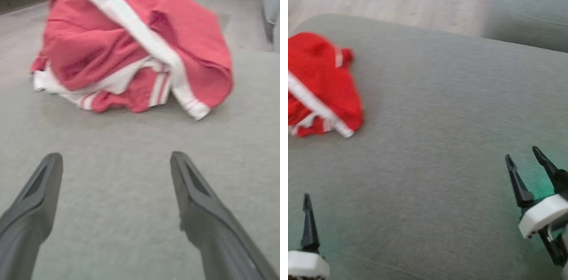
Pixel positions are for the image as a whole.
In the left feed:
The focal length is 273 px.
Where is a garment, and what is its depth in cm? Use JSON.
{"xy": [137, 39], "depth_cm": 24.0}
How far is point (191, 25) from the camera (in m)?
0.26
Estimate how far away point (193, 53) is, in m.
0.24
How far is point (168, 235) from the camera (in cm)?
16.6
